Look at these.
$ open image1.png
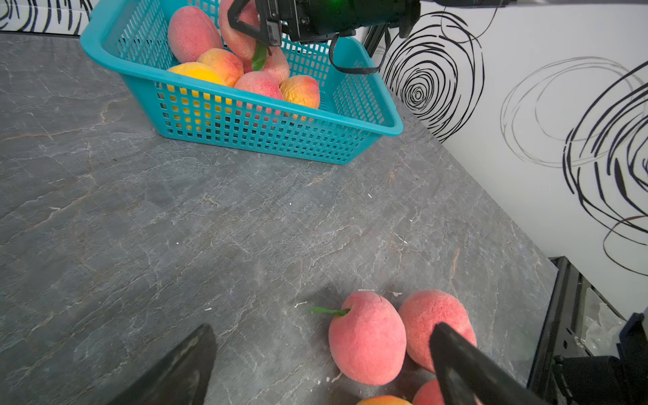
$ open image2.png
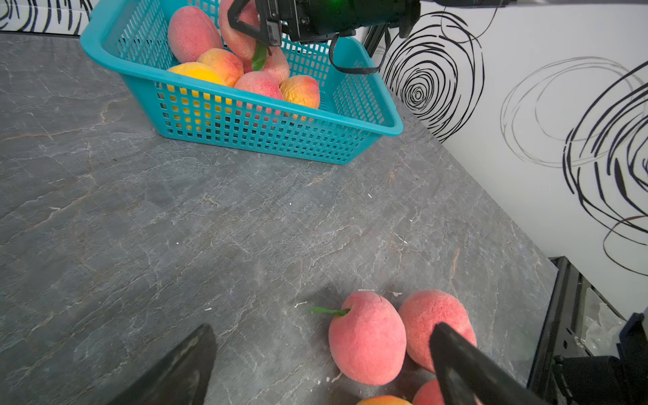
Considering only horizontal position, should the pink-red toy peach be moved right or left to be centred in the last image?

right

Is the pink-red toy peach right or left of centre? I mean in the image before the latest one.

left

